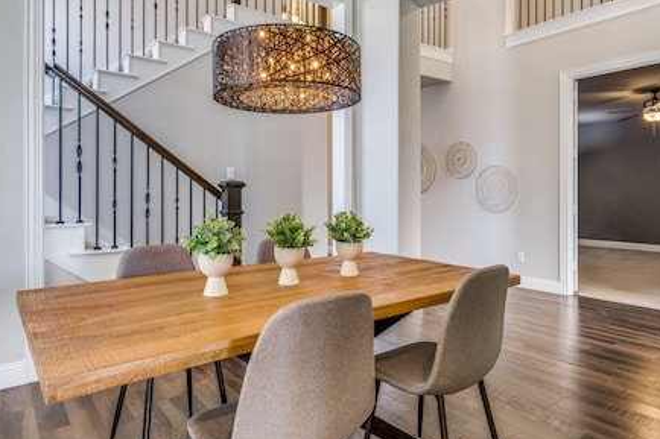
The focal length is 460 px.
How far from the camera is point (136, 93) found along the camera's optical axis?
14.0 ft

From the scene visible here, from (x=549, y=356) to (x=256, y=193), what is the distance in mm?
3146

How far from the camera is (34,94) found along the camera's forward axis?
2476 mm

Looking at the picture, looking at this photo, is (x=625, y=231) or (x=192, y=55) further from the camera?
(x=625, y=231)

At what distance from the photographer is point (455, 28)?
5.39 metres

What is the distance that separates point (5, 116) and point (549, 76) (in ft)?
14.9

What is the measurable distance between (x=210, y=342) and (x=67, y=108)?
3.45 meters

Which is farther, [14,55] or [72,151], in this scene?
[72,151]

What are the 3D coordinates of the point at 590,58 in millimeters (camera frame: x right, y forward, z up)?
(2481, 4245, 1534)

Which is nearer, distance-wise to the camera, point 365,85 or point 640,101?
point 365,85

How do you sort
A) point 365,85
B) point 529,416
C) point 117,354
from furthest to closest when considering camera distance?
point 365,85 > point 529,416 > point 117,354

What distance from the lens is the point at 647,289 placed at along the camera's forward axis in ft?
15.8

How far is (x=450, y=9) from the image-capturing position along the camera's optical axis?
5.38 meters

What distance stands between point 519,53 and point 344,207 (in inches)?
107

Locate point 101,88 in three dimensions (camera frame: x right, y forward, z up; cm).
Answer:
(-199, 409, 115)

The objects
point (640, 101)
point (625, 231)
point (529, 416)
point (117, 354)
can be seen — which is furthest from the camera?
point (625, 231)

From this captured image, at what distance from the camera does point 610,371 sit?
2655 millimetres

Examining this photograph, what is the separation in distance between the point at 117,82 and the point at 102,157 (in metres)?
0.68

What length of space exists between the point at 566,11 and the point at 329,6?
2.86m

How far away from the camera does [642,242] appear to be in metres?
8.07

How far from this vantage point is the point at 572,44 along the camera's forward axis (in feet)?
14.3

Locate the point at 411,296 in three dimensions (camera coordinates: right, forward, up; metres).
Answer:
(0.29, 1.66, -0.27)

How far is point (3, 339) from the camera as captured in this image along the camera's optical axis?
2.50 metres
